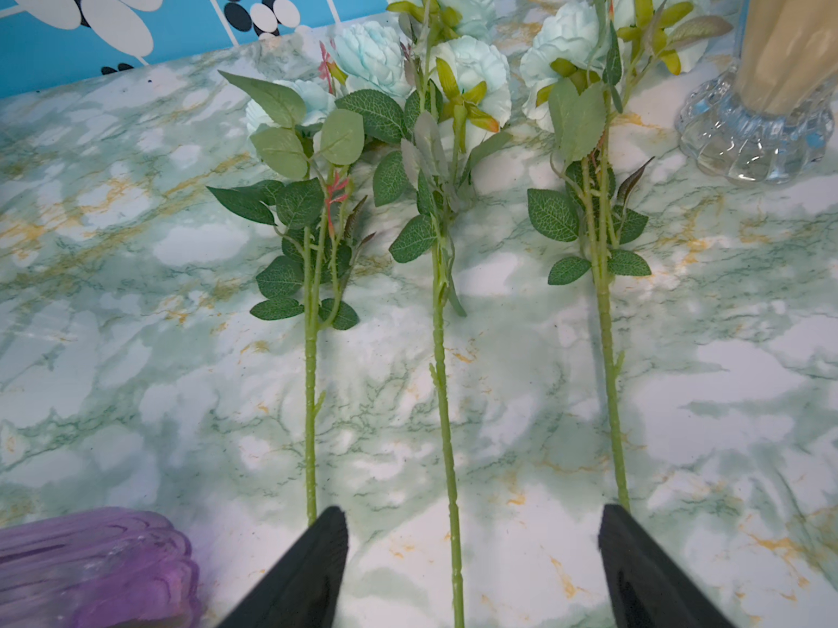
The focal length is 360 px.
If we only count the gripper's forward direction, how far is the small bloom at column 368, row 44 from the fingertips? -> 24.7 cm.
how far is the small bloom at column 368, row 44 off the gripper centerline, left or right? -> 7.0 cm to the left.
What's the vertical misalignment between the gripper heading and the small bloom at column 368, row 44, seen in the wrist cam? -> 13.5 cm up.
